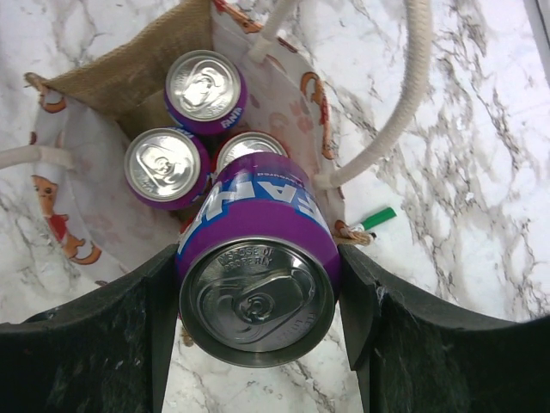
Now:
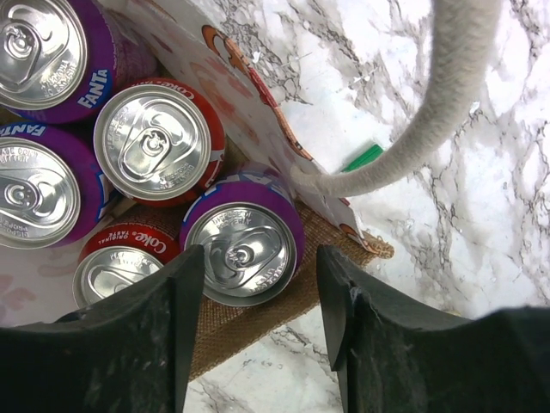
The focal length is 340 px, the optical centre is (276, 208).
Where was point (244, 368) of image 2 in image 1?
[247, 389]
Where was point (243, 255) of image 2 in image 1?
moved
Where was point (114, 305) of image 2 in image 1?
on the gripper
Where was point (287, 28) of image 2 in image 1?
[335, 115]
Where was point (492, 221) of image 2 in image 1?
[486, 296]
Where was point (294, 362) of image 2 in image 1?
[293, 395]
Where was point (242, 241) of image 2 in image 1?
moved
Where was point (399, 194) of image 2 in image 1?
[405, 253]
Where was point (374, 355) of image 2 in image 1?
on the gripper
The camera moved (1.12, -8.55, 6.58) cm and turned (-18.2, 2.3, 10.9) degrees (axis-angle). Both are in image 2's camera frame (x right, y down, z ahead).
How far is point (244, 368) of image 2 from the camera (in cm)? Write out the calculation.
Same point in image 1: (247, 389)
Lens distortion: small
With the camera's turn undone = (247, 389) rotated by (18.2, -2.3, -10.9) degrees = (259, 271)
Shift in y = 271 - 368 = -97 px
Pixels from centre = 271 - 208 = 63 px
Depth = (focal length * move down - pixels from centre * move ahead) / shift = (340 * (-8.55) - 63 * 6.58) / (-97) = (-2907 - 414.54) / (-97) = -3321.54 / (-97) = 34.2 cm
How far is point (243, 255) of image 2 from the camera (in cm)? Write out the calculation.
Same point in image 1: it moved, so can't triangulate
Depth ≈ 16.5 cm
